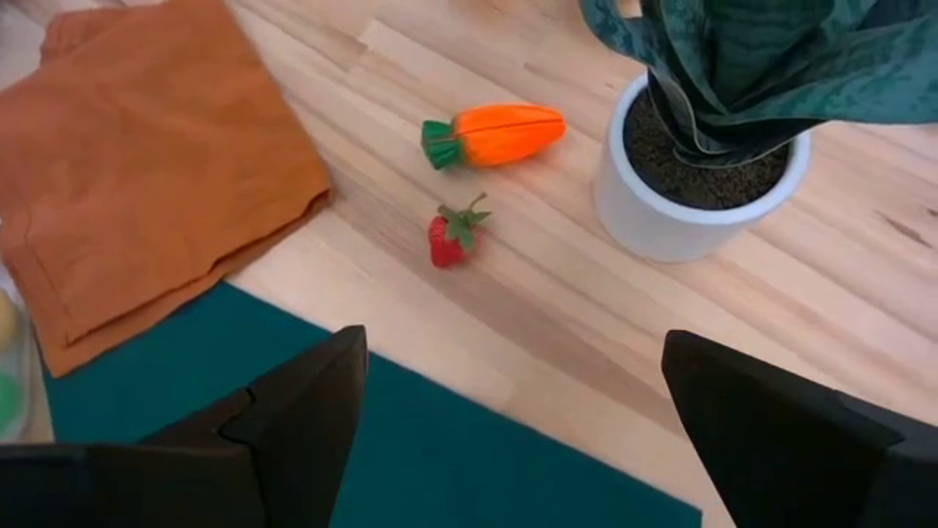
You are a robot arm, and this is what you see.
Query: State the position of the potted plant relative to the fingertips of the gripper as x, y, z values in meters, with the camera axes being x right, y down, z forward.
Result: (0.098, -0.091, 0.061)
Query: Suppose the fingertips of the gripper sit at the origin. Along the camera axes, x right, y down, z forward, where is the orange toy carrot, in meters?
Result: (0.012, -0.103, 0.190)
